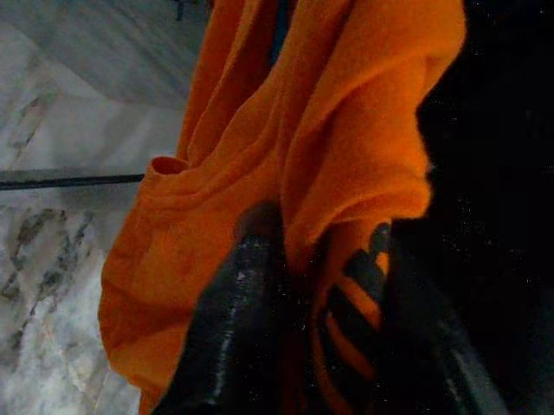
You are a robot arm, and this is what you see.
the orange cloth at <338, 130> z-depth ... 0.061 meters
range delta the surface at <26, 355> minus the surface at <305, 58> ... 0.529 meters
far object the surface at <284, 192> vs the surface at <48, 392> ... The surface at <48, 392>
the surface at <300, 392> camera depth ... 0.062 meters
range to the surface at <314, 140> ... 0.064 meters
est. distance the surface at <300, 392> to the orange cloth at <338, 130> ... 0.047 meters
